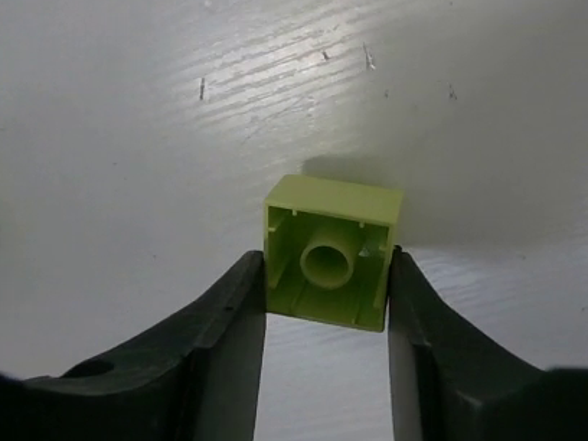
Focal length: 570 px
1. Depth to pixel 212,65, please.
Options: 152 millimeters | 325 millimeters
152 millimeters
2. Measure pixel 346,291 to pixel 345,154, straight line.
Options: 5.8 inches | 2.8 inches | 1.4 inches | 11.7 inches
1.4 inches
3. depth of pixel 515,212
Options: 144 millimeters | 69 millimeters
144 millimeters
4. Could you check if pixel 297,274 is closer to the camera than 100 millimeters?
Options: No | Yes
No
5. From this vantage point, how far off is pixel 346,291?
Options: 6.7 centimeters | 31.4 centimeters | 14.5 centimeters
14.5 centimeters
